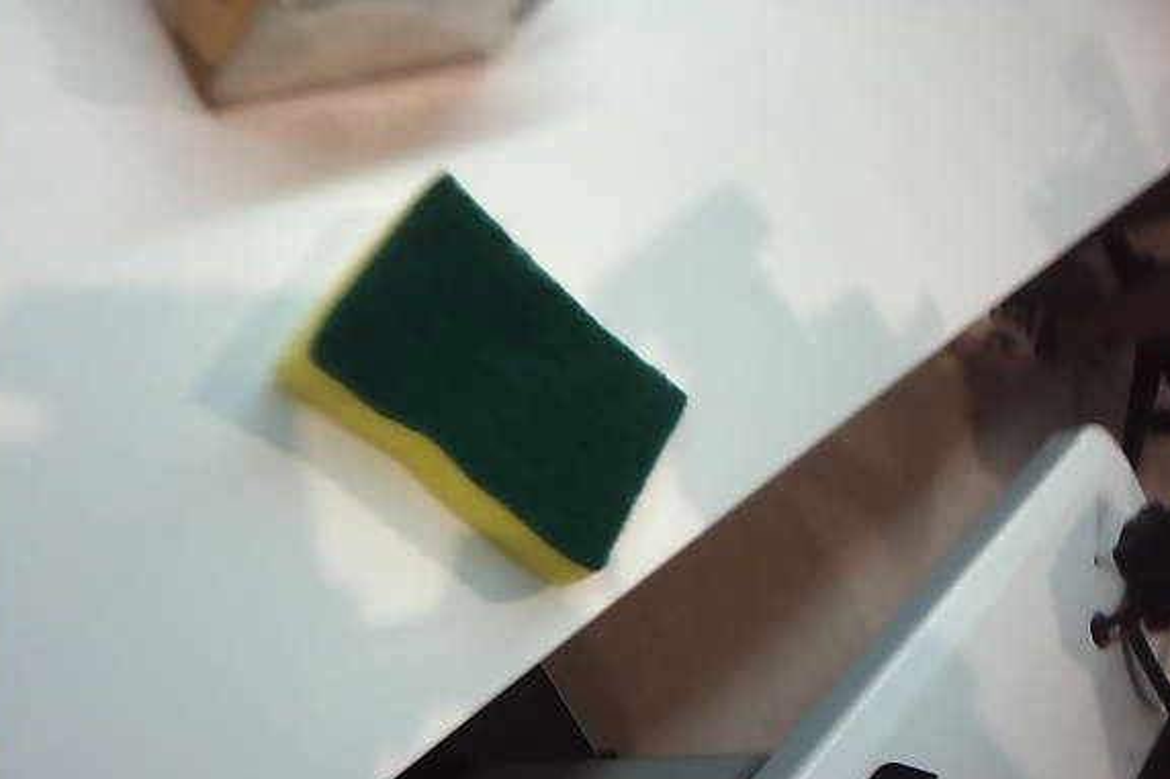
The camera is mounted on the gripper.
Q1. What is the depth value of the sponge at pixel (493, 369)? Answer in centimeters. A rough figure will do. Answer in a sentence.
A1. The sponge at pixel (493, 369) is at a depth of 26 centimeters.

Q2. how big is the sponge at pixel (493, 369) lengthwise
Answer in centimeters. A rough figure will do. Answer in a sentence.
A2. Along its longest axis, the sponge at pixel (493, 369) measures 10 centimeters.

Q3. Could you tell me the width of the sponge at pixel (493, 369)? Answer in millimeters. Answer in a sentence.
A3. The sponge at pixel (493, 369) is approximately 70 millimeters in width.

